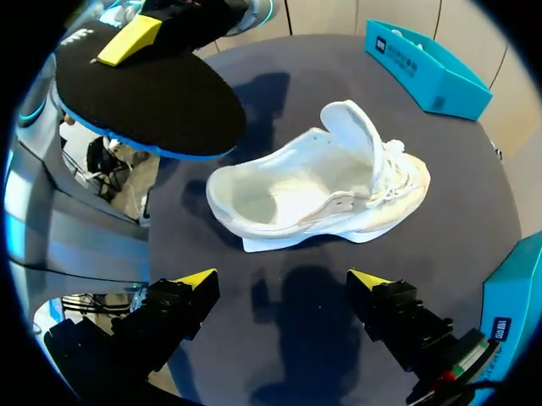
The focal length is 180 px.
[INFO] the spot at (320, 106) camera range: 31.4 cm
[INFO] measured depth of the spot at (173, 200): 29.3 cm
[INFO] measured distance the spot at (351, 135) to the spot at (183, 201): 28.8 cm
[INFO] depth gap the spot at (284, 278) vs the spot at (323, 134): 7.3 cm
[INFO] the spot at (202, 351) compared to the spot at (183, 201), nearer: The spot at (202, 351)
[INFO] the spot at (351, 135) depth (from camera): 13.8 cm
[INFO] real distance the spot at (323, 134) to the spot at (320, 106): 21.5 cm
